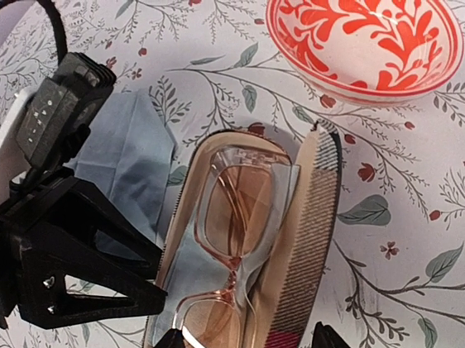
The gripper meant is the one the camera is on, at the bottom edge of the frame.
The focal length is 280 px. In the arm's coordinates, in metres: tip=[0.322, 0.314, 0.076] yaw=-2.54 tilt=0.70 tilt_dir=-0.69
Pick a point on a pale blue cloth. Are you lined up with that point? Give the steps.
Pale blue cloth: at (125, 156)
Spot straight below the gripper: (275, 308)
Error right in the picture ~ -0.110 m
Error up in the picture ~ 0.110 m
Picture right, in the arm's axes = (cos(yaw), sin(yaw)) = (cos(-2.54), sin(-2.54)) = (-0.824, -0.566)
Picture up, in the arm's axes = (-sin(yaw), cos(yaw)) = (0.566, -0.824)
Move = error right * picture right + error up * picture up = -0.110 * (-0.824, -0.566) + 0.110 * (0.566, -0.824) = (0.153, -0.028) m
Goal = tip + move = (0.322, 0.314) + (0.153, -0.028) = (0.475, 0.286) m
Length of the move = sqrt(0.153**2 + (-0.028)**2) = 0.156 m
Lined up (within 0.02 m)? 0.156 >= 0.02, so no
